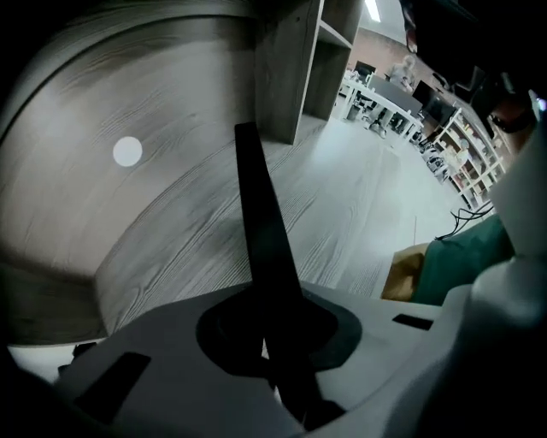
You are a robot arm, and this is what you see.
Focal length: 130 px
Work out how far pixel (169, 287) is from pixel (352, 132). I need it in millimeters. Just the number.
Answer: 613
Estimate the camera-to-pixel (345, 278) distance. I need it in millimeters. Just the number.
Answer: 162
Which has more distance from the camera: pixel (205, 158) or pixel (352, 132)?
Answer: pixel (352, 132)
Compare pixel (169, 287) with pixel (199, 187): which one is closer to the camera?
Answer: pixel (169, 287)
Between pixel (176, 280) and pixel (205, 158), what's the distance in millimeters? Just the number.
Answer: 242
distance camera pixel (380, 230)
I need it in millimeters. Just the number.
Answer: 198
